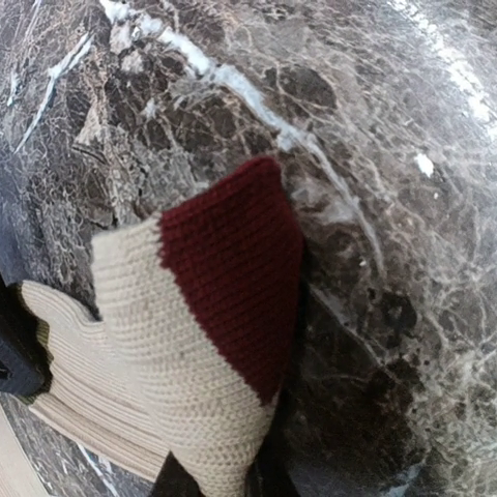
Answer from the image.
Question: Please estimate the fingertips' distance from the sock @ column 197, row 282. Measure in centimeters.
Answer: 5.7

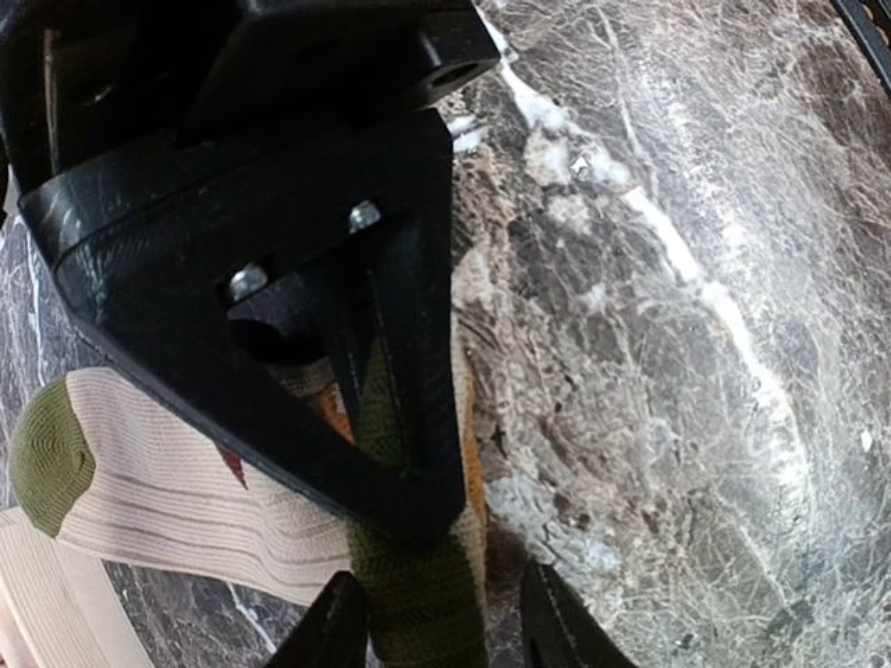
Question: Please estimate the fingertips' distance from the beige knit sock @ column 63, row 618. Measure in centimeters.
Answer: 17.9

